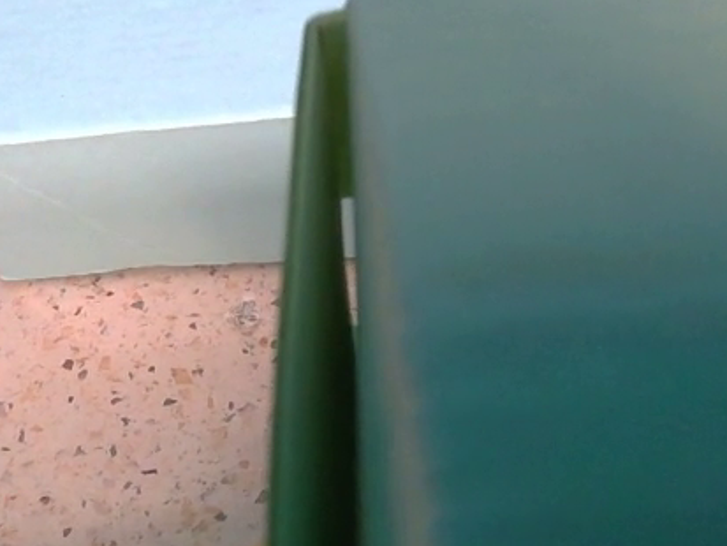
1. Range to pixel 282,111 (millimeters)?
Roughly 128 mm
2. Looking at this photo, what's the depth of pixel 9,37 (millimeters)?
Roughly 147 mm
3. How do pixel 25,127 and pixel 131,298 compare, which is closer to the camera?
Pixel 25,127
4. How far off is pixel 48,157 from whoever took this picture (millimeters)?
Roughly 133 mm
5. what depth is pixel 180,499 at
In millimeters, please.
Roughly 132 mm
